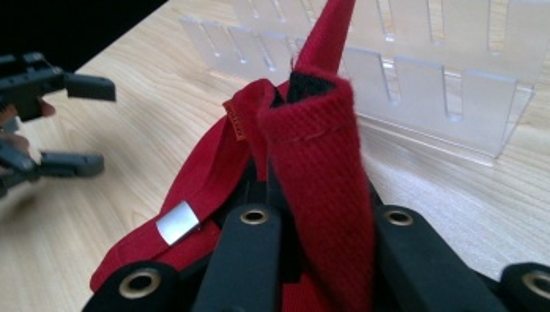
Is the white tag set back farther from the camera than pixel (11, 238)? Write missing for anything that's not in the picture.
nope
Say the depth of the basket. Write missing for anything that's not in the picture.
missing
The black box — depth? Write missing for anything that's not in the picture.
missing
